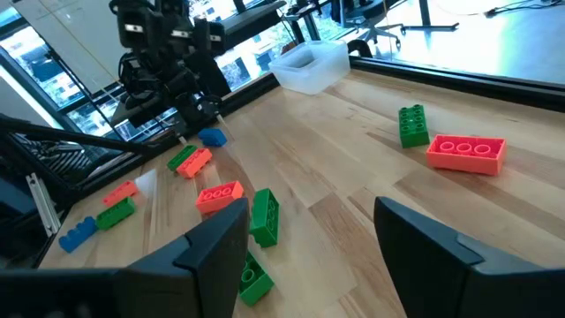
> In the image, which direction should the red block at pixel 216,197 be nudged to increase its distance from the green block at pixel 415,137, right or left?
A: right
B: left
B
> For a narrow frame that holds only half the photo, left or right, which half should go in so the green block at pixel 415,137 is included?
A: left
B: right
B
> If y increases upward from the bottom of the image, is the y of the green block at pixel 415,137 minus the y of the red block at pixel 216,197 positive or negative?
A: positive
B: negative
A
